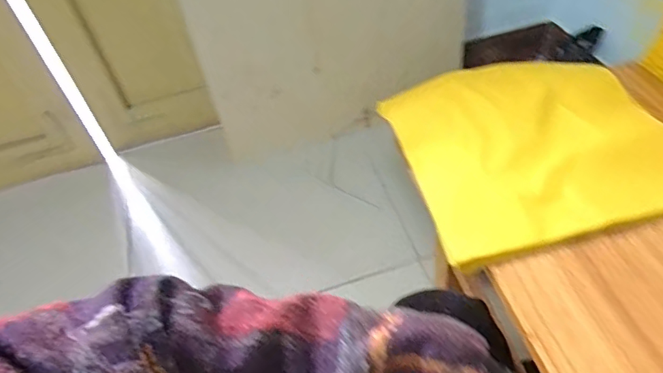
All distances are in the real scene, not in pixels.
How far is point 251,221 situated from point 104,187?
371 mm

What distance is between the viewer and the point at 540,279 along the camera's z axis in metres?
0.50

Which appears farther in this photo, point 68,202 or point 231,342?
point 68,202

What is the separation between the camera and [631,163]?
21.63 inches

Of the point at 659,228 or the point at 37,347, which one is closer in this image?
the point at 37,347

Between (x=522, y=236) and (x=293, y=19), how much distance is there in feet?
2.60

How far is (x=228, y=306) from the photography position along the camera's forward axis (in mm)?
282

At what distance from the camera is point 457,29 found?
3.995 feet

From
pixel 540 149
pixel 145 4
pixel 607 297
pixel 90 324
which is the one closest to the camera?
pixel 90 324

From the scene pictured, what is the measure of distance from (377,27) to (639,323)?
0.89 meters

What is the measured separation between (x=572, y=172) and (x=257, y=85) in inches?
31.73

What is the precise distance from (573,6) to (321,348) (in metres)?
1.40

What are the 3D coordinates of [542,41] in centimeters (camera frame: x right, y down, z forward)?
(57.9, -39.8, 139.7)

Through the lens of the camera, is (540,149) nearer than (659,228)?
No

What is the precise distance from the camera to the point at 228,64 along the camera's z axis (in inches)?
45.72

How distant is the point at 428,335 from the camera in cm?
26.6

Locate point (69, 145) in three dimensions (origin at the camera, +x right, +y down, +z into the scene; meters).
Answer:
(-0.619, -0.096, 1.247)

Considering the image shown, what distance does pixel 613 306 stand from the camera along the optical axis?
1.542ft

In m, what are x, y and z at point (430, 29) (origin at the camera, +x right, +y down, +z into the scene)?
(0.233, -0.371, 1.212)

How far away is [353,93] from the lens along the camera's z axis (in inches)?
50.11

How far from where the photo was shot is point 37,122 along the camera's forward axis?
117.2 cm

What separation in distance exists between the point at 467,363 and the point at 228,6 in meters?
0.97

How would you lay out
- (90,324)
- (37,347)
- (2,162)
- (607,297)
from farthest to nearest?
(2,162) > (607,297) > (90,324) > (37,347)
